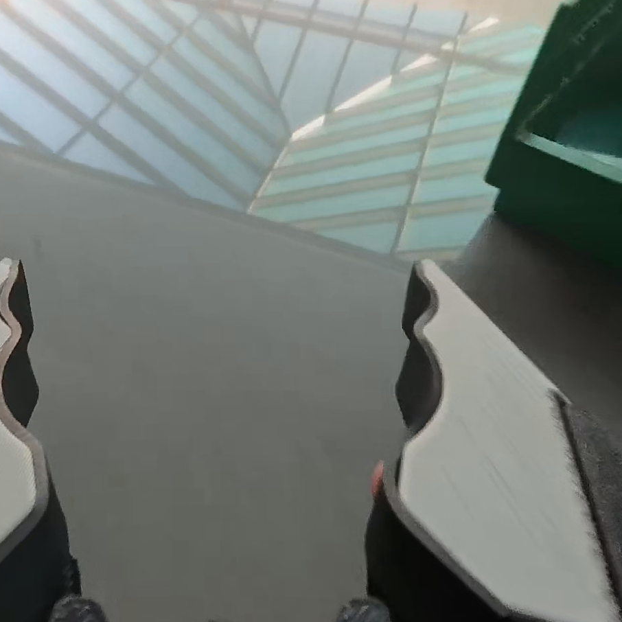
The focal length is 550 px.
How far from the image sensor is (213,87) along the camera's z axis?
0.360m

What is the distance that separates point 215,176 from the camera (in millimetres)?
302

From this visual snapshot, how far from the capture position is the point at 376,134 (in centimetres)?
34.9

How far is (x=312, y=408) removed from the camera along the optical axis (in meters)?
0.221

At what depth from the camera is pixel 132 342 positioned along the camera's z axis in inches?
8.86

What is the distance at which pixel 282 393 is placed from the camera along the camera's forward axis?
0.222m

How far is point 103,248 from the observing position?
0.836 feet

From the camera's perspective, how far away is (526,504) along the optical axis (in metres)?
0.077
